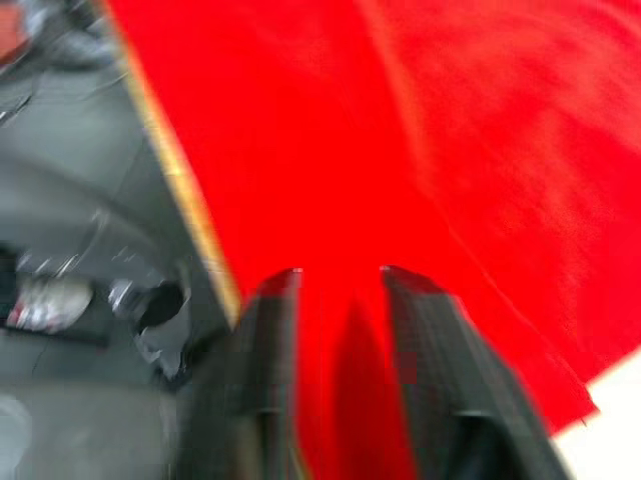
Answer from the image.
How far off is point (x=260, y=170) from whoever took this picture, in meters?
around 0.159 meters
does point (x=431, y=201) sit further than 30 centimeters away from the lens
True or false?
false
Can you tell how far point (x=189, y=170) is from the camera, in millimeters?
around 159 millimeters
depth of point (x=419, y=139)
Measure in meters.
around 0.170 meters
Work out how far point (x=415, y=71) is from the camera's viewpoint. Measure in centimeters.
around 19.1 centimeters
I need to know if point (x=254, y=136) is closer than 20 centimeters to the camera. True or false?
true
